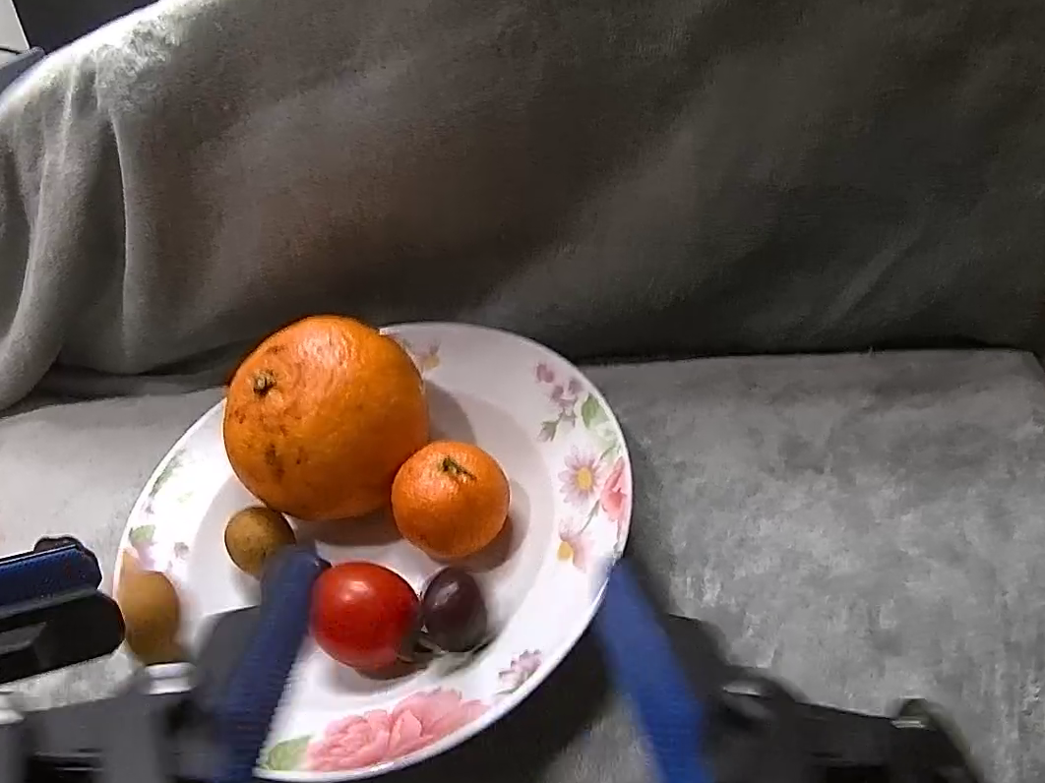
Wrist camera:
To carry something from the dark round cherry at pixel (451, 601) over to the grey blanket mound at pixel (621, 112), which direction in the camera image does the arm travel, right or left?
right

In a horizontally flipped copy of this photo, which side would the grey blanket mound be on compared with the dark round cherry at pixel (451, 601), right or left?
left

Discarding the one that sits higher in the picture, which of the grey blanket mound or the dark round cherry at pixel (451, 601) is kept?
the dark round cherry

